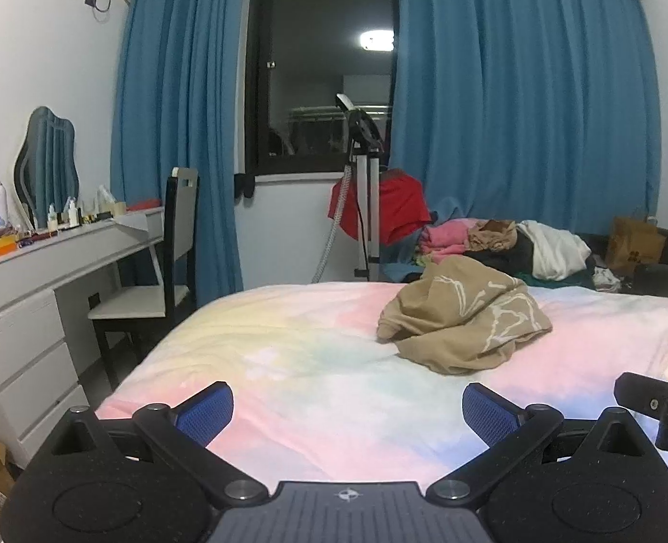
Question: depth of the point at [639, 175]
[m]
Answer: The image puts the point at [639, 175] at a depth of 1.42 meters.

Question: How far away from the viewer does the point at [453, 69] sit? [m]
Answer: In camera coordinates, the point at [453, 69] has a depth of 1.40 meters.

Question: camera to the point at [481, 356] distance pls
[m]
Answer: The depth of the point at [481, 356] is 0.40 meters.

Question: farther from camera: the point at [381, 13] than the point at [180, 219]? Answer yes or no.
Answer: yes

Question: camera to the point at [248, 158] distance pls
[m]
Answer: The point at [248, 158] appears at a camera distance of 1.69 meters.

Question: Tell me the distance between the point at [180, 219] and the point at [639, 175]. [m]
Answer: The Euclidean distance from the point at [180, 219] to the point at [639, 175] measures 2.31 meters.

